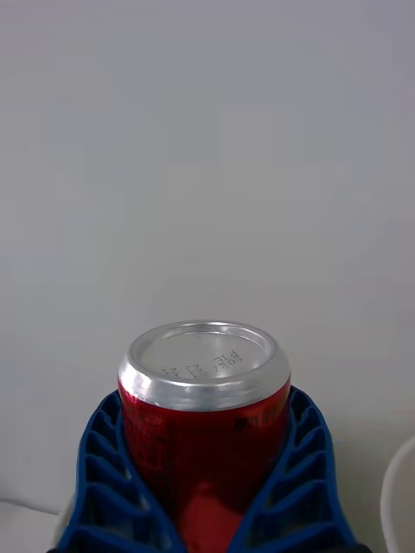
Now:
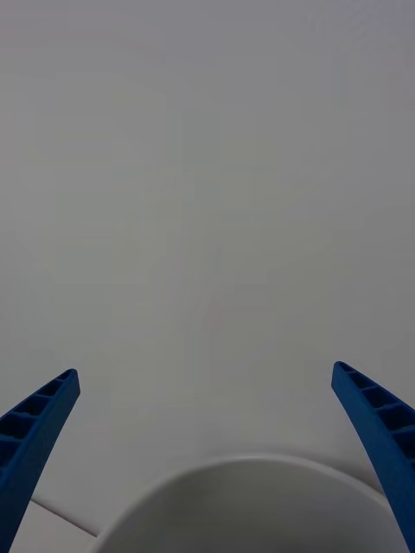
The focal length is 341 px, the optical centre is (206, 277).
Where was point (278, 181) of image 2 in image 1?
[177, 239]
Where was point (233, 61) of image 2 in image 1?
[142, 173]
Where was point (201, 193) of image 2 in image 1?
[136, 249]
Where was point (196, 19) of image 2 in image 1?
[118, 151]
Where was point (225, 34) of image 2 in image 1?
[135, 158]
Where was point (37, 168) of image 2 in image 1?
[29, 244]
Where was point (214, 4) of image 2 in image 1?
[127, 143]
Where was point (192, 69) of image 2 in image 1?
[120, 178]
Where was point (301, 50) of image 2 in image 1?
[176, 166]
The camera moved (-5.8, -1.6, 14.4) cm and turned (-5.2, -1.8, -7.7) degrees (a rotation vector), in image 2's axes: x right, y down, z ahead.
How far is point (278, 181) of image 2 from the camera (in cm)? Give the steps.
In image 1: (177, 239)
Lens distortion: small
With the camera's turn undone = (177, 239) rotated by (5.2, 1.8, 7.7) degrees = (195, 205)
Shift in x = 195 - 278 = -83 px
Pixels from centre = 195 - 206 = -11 px
Depth = (focal length × move right - pixels from centre × move ahead) / shift = (341 × (-5.8) - (-11) × 14.4) / (-83) = (-1977.8 - (-158.4)) / (-83) = -1819.4 / (-83) = 21.9 cm
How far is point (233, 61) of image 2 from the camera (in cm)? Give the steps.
In image 1: (142, 173)
Lens distortion: small
With the camera's turn undone = (142, 173) rotated by (5.2, 1.8, 7.7) degrees = (168, 132)
Shift in y = 132 - 61 = 71 px
Pixels from centre = 132 - 277 = -145 px
Depth = (focal length × move down - pixels from centre × move ahead) / shift = (341 × (-1.6) - (-145) × 14.4) / 71 = (-545.6 - (-2088)) / 71 = 1542.4 / 71 = 21.7 cm
